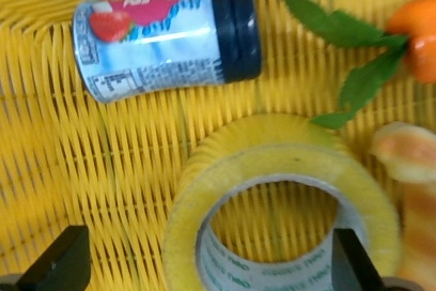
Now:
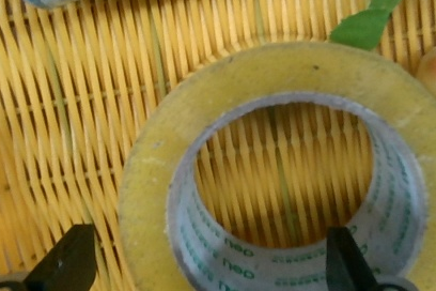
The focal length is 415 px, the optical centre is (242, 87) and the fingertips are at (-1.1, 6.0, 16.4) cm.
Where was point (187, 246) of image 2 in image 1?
[205, 268]
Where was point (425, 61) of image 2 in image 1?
[376, 138]
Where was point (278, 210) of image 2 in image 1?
[267, 235]
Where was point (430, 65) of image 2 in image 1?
[379, 142]
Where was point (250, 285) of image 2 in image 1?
out of view
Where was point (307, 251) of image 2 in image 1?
[287, 267]
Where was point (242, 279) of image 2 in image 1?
[241, 288]
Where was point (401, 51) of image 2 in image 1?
[360, 125]
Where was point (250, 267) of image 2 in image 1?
[247, 279]
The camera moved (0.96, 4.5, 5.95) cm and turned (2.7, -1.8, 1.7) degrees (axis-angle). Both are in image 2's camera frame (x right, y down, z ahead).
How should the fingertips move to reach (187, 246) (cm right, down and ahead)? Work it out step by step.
Match in image 1: (205, 268)
Lens distortion: small
With the camera's turn undone = (205, 268) rotated by (-2.7, 1.8, -1.7) degrees = (223, 292)
Parallax in y = 292 - 246 = 46 px
Pixels from centre = 292 - 87 = 205 px
Depth = (focal length * move down - pixels from centre * move ahead) / parallax = (415 * 4.5 - 205 * 5.95) / 46 = (1867.5 - 1219.75) / 46 = 647.75 / 46 = 14.1 cm
Right of the camera = (x - centre x) * depth / focal length = (187 - 242) * 14.1 / 415 = -1.9 cm
Down from the camera = (y - centre y) * depth / focal length = (246 - 87) * 14.1 / 415 = 5.4 cm
From the fingertips = (right, down, depth) - fingertips = (-1.9, 5.4, 14.1) - (-1.1, 6.0, 16.4) = (-0.8, -0.6, -2.3) cm
Between the fingers? yes
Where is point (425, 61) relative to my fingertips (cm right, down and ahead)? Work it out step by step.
Match in image 1: (376, 138)
Lens distortion: small
With the camera's turn undone = (376, 138) rotated by (-2.7, 1.8, -1.7) degrees = (393, 154)
Parallax in y = 154 - 61 = 93 px
Pixels from centre = 154 - 87 = 67 px
Depth = (focal length * move down - pixels from centre * move ahead) / parallax = (415 * 4.5 - 67 * 5.95) / 93 = (1867.5 - 398.65) / 93 = 1468.85 / 93 = 15.8 cm
Right of the camera = (x - centre x) * depth / focal length = (425 - 242) * 15.8 / 415 = 7.0 cm
Down from the camera = (y - centre y) * depth / focal length = (61 - 87) * 15.8 / 415 = -1.0 cm
From the fingertips = (right, down, depth) - fingertips = (7.0, -1.0, 15.8) - (-1.1, 6.0, 16.4) = (8.1, -7.0, -0.6) cm
Between the fingers? no
